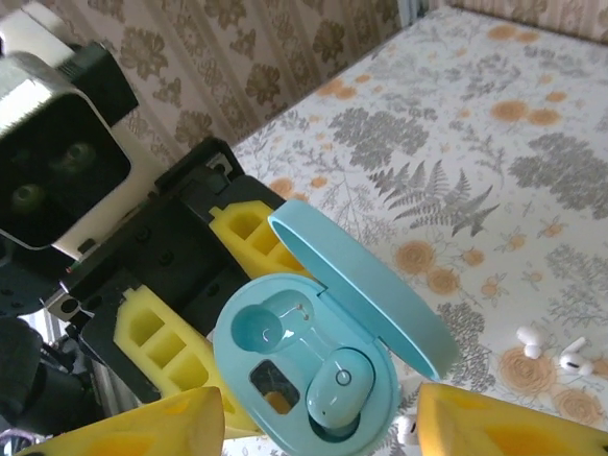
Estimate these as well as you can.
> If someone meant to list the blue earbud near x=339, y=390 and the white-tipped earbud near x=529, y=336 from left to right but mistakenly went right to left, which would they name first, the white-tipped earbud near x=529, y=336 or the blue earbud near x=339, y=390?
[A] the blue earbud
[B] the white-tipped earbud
B
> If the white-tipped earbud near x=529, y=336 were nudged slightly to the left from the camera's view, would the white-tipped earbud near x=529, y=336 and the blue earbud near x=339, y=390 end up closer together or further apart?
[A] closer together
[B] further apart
A
